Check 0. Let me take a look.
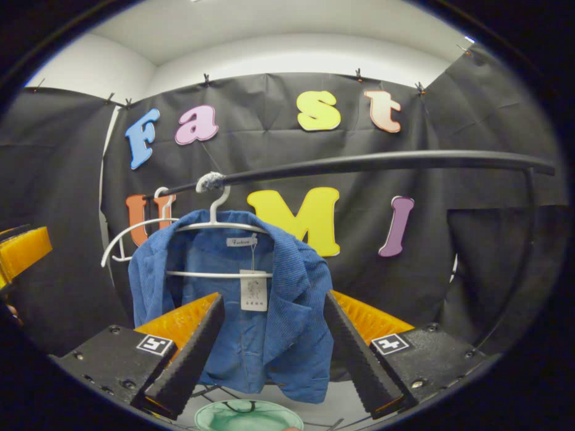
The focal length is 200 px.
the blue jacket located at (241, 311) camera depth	31.4 cm
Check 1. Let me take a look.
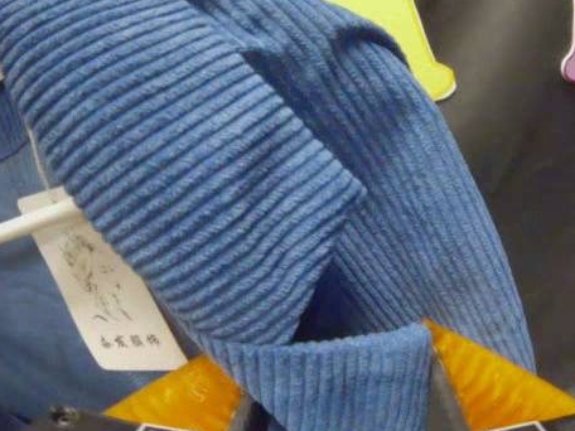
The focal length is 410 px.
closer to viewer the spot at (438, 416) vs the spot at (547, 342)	The spot at (438, 416)
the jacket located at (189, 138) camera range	8.1 cm
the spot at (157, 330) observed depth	13.7 cm
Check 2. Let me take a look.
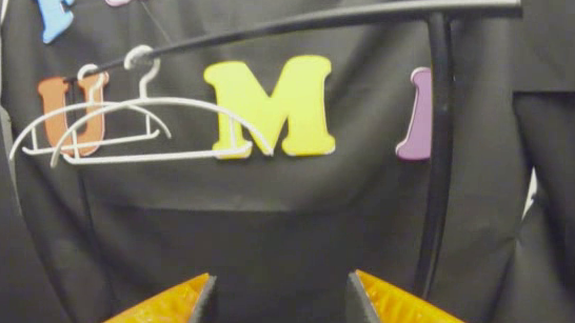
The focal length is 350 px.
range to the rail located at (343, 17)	26.2 cm
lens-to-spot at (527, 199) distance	89.7 cm
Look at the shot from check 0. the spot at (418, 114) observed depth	78.7 cm
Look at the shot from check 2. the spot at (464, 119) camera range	90.6 cm
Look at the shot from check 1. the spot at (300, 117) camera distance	9.8 cm
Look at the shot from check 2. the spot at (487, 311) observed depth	94.9 cm
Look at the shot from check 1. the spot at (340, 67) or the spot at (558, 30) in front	The spot at (340, 67)
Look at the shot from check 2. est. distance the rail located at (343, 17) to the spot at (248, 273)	103.3 cm
